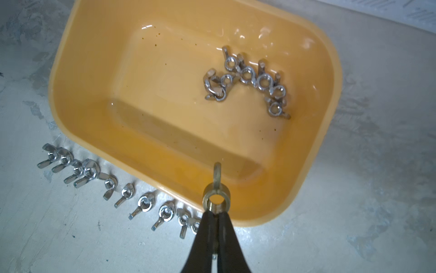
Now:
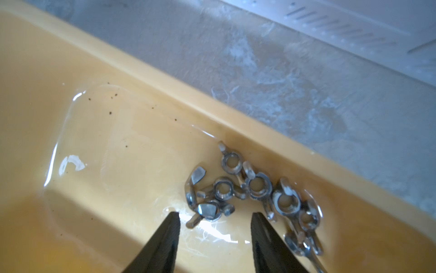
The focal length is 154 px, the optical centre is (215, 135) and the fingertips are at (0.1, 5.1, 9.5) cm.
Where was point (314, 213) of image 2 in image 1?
[281, 87]
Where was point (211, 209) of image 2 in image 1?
[219, 89]
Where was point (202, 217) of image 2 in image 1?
[214, 95]
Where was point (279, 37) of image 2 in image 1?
out of view
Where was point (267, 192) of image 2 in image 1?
[252, 78]
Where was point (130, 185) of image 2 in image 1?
[168, 88]
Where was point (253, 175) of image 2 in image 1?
[244, 68]
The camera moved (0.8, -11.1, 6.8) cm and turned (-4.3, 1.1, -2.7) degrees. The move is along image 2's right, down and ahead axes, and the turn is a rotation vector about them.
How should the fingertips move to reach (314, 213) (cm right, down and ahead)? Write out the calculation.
Match in image 1: (281, 87)
Lens distortion: small
With the camera's turn undone = (281, 87) rotated by (4.3, -1.1, 2.7) degrees = (282, 78)
Disparity in y = 78 - 213 = -135 px
Pixels from centre = 78 - 135 = -57 px
Depth = (focal length × move down - pixels from centre × move ahead) / disparity = (154 × (-11.1) - (-57) × 6.8) / (-135) = (-1709.4 - (-387.6)) / (-135) = -1321.8 / (-135) = 9.8 cm
Right of the camera ≈ 6.3 cm
Down from the camera ≈ 4.7 cm
Offset = (right, down, depth) - fingertips = (6.3, 4.7, 9.8) - (0.1, 5.1, 9.5) = (6.2, -0.4, 0.3) cm
Is that point where the fingertips would close? no
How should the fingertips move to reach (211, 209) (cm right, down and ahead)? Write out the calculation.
Match in image 1: (219, 89)
Lens distortion: small, but non-square pixels can throw off triangulation
Depth by eye ≈ 11.0 cm
Right of the camera ≈ -0.3 cm
Down from the camera ≈ 5.0 cm
Offset = (right, down, depth) - fingertips = (-0.3, 5.0, 11.0) - (0.1, 5.1, 9.5) = (-0.4, -0.1, 1.5) cm
Is that point where the fingertips would close? maybe
